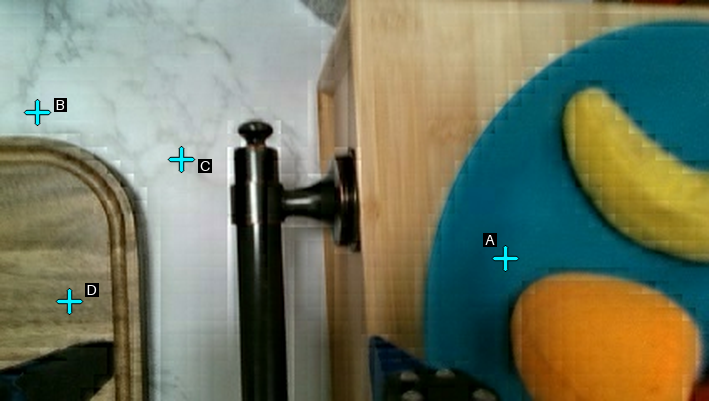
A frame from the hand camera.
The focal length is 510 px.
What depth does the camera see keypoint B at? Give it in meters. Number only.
0.312
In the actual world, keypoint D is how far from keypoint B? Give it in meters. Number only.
0.116
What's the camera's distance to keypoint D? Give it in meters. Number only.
0.293
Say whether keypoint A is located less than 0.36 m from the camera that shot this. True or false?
true
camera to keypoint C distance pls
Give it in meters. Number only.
0.325
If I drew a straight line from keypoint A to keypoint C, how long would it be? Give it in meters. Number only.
0.210
